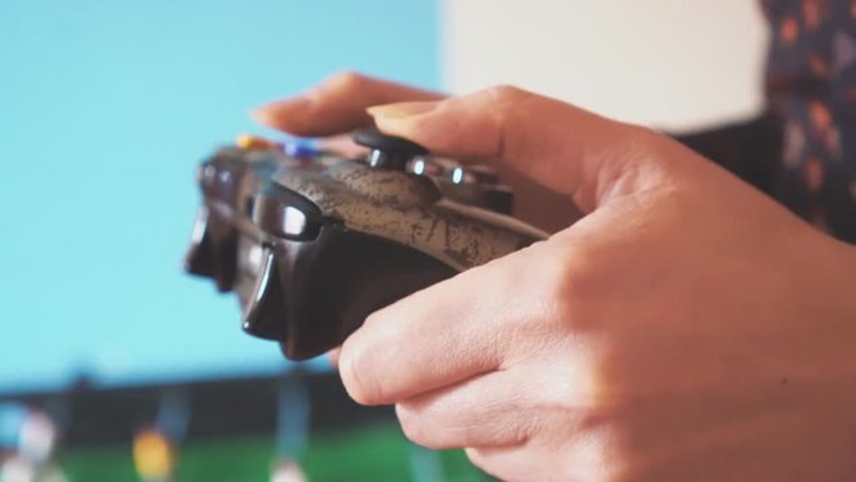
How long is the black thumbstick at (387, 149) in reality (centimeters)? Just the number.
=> 1.8
